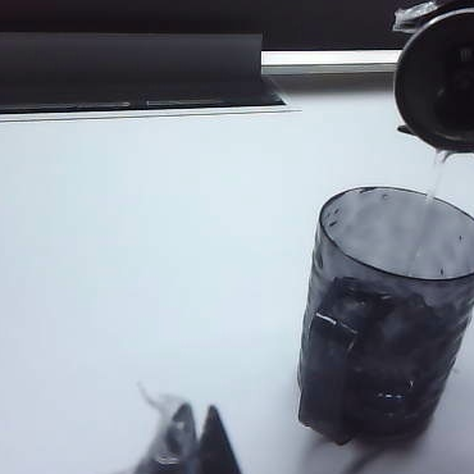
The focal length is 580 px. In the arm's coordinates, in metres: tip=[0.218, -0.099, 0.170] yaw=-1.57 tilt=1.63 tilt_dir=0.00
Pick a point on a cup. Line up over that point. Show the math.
Cup: at (395, 317)
Going straight down, the gripper lands: below the image
Offset right in the image ≈ 0.069 m
Offset up in the image ≈ 0.123 m
Image right, in the arm's axes = (cos(yaw), sin(yaw)) = (cos(-1.57), sin(-1.57)) = (0.001, -1.000)
Image up, in the arm's axes = (-sin(yaw), cos(yaw)) = (1.000, 0.001)
Move = offset right * image right + offset up * image up = 0.069 * (0.001, -1.000) + 0.123 * (1.000, 0.001) = (0.123, -0.069) m
New position = tip + move = (0.218, -0.099) + (0.123, -0.069) = (0.341, -0.168) m
Distance to move = sqrt(0.123^2 + (-0.069)^2) = 0.141 m
Lined up to begin with (within 0.02 m)? 0.141 >= 0.02, so no
